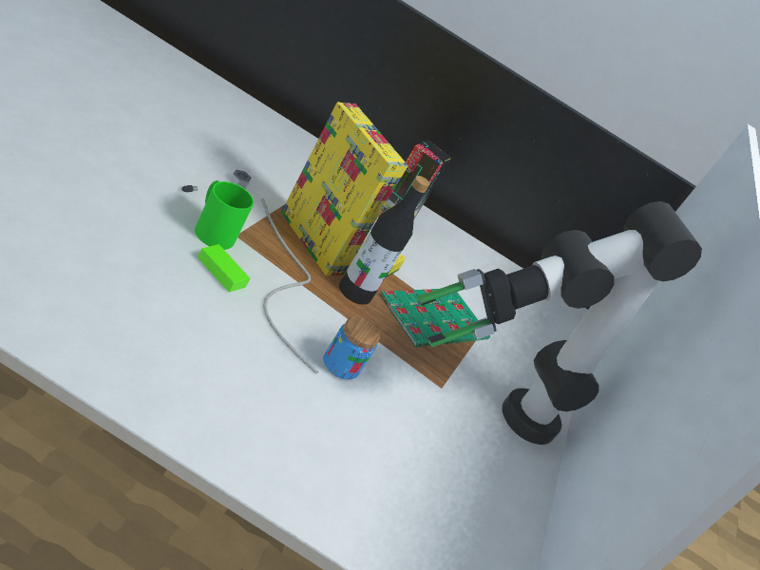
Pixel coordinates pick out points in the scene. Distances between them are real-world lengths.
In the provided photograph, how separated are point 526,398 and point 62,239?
931 mm

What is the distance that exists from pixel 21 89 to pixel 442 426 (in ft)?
3.638

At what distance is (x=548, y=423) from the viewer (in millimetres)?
1809

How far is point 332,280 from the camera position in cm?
189.2

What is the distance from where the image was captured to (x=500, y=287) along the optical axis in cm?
154.3

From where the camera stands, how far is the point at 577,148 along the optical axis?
7.185ft

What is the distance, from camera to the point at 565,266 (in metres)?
1.558

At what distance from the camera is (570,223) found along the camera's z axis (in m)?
2.283

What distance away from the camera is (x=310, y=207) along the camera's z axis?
6.285 ft

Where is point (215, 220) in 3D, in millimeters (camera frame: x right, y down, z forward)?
(-319, -124, 1754)

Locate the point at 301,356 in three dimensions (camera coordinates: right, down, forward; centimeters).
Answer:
(-14.4, 13.2, 166.1)

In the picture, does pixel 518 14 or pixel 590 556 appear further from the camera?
pixel 518 14

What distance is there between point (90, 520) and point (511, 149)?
4.516ft

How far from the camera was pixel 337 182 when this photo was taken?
1.846 metres

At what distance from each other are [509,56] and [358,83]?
2.133 meters

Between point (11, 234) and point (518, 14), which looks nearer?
point (11, 234)

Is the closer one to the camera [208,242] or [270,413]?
[270,413]

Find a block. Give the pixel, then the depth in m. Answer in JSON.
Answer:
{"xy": [223, 268], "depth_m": 1.713}
